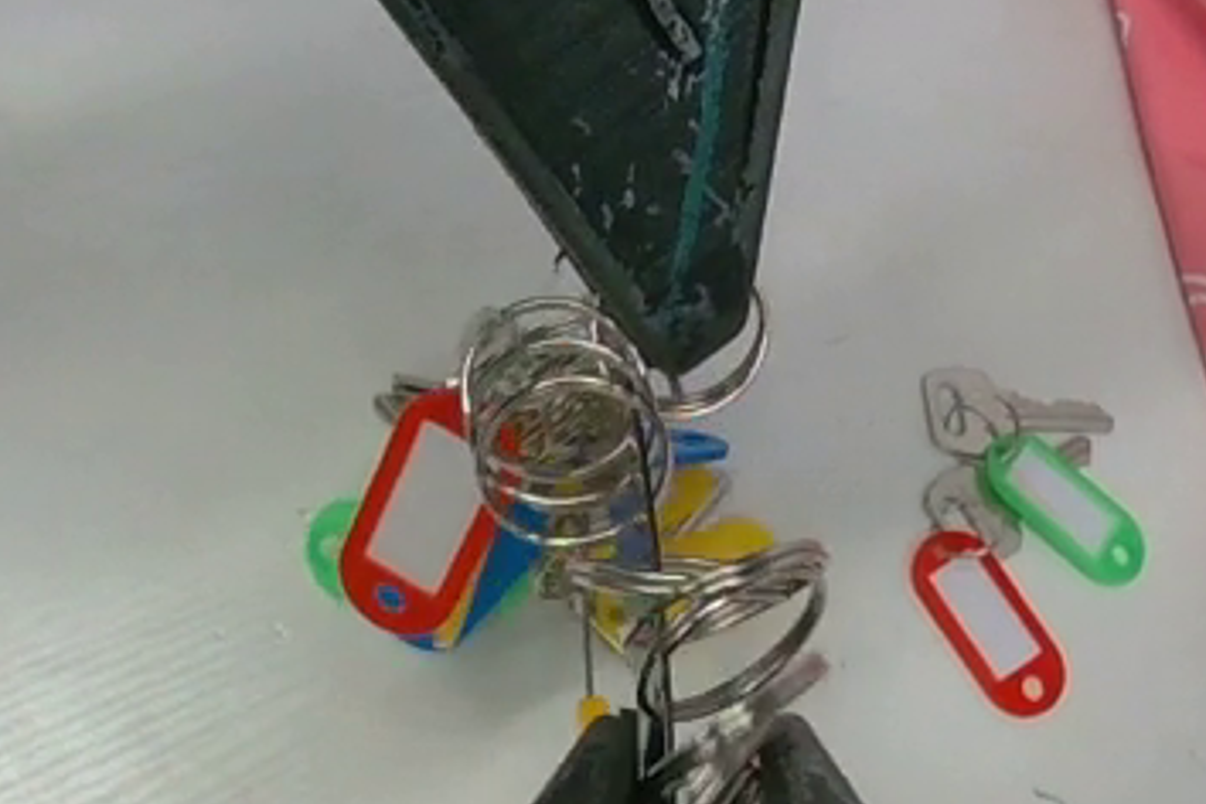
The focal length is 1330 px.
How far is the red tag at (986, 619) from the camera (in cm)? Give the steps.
Real size ≈ 4.9 cm
Edge pixels: (930, 535), (1047, 711)
Size in the image = √((1047 − 930)² + (711 − 535)²) = 211 px
Depth = focal length × real size ÷ size in the image = 1330 × 4.9 ÷ 211 = 30.9 cm
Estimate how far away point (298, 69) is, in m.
0.31
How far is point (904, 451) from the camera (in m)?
0.33
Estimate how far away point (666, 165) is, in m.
0.15
